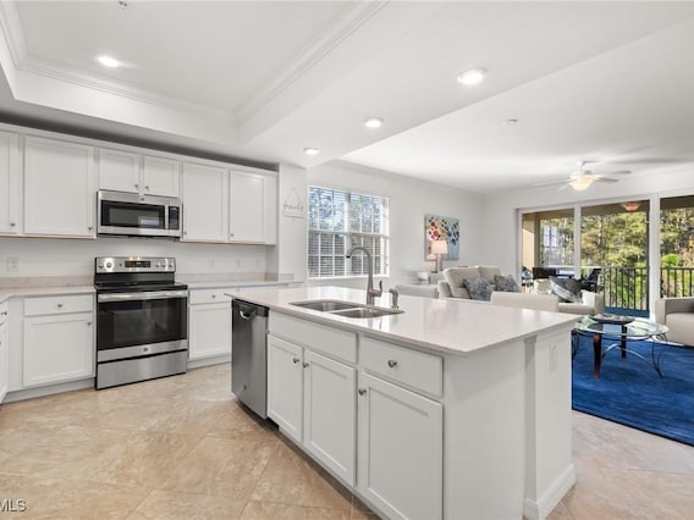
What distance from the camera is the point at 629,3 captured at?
1.72 m

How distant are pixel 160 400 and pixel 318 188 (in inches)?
137

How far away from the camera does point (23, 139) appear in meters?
2.91

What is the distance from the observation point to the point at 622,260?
21.7 ft

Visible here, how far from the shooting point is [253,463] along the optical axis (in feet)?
6.72

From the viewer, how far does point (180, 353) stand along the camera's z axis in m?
3.53

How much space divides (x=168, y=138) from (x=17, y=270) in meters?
1.77

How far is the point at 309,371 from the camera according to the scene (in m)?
1.98

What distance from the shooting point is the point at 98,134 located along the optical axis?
3.44 meters

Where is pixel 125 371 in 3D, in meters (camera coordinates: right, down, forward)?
(-1.98, 1.00, 3.20)

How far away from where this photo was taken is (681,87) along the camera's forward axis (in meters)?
3.17

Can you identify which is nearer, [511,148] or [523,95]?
[523,95]

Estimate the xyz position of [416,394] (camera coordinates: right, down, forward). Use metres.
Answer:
(0.25, 0.50, 1.38)

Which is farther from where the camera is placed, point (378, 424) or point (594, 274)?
point (594, 274)

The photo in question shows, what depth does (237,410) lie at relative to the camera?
274 cm

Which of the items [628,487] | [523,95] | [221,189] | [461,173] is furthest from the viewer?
[461,173]

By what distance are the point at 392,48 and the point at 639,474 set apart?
2676 mm

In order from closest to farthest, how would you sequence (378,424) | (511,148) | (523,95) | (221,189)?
1. (378,424)
2. (523,95)
3. (221,189)
4. (511,148)

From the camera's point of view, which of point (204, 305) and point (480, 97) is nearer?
point (480, 97)

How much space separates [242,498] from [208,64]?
2843 millimetres

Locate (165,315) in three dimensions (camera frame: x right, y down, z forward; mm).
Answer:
(-1721, 525, 3416)

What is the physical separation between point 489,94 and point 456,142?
78.2 inches

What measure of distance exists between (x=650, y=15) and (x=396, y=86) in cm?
131
